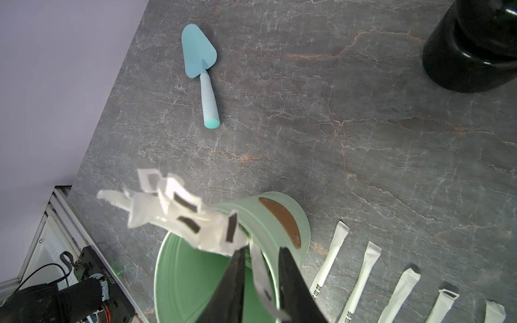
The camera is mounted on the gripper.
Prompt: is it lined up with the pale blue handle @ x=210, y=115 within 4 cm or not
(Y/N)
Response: N.

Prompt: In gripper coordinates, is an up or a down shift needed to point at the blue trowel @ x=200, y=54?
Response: up

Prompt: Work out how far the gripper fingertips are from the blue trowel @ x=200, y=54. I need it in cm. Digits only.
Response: 35.5

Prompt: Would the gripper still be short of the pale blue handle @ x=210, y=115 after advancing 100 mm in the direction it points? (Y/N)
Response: Y.

